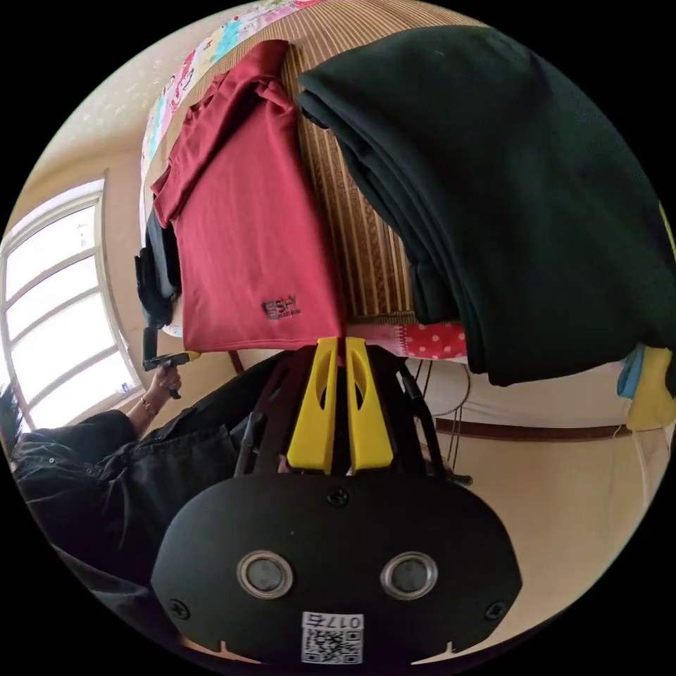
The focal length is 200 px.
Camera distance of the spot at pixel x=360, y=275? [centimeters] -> 20.1
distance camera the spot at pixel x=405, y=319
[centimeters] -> 20.0
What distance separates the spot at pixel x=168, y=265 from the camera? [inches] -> 16.9
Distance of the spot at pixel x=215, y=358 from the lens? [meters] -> 1.672
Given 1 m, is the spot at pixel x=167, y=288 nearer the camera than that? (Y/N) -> Y
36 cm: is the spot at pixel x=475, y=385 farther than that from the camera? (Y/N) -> Y
